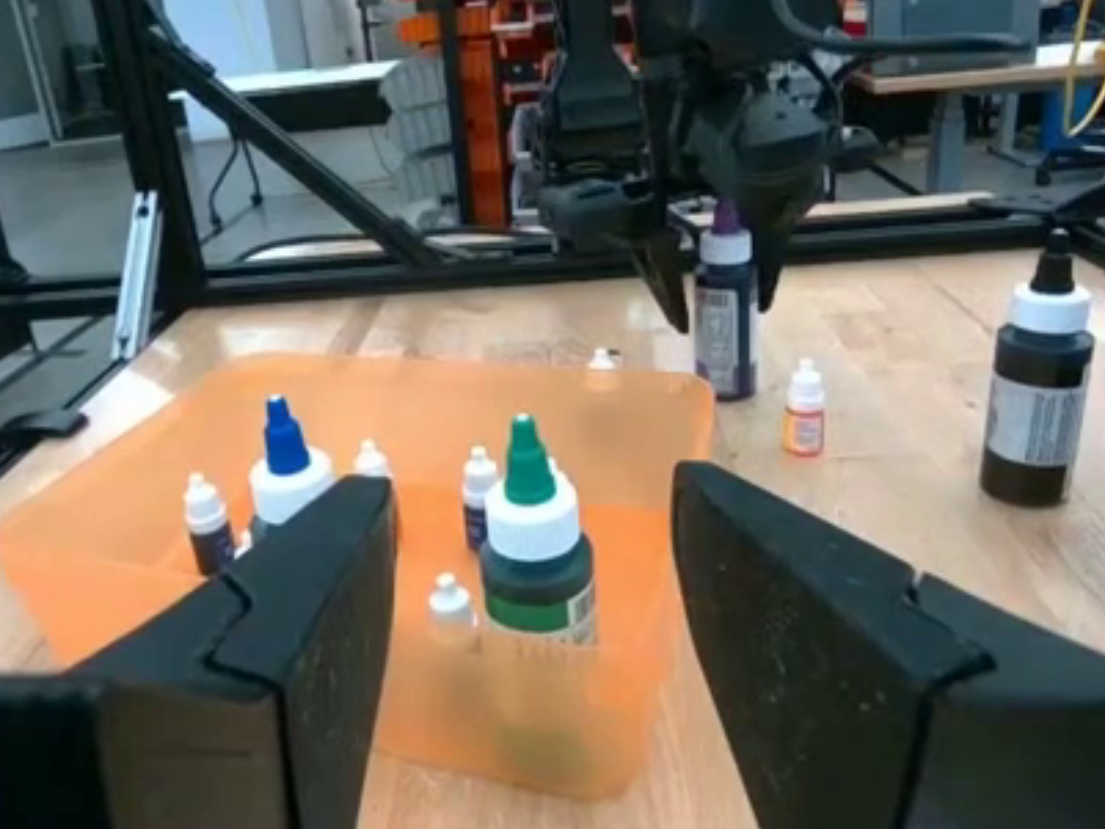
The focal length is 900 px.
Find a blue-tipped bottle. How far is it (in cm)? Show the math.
Pixel: (290, 475)
Edges: (252, 469), (332, 469)
Size in the image = 332 − 252 = 80 px
Physical size ≈ 2.7 cm
Distance = focal length × physical size ÷ size in the image = 900 × 2.7 ÷ 80 = 30.4 cm
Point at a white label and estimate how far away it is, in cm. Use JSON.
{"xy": [1037, 411], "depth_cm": 37.5}
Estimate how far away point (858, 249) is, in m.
0.731
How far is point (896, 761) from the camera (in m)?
0.062
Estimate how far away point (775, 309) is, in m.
0.644
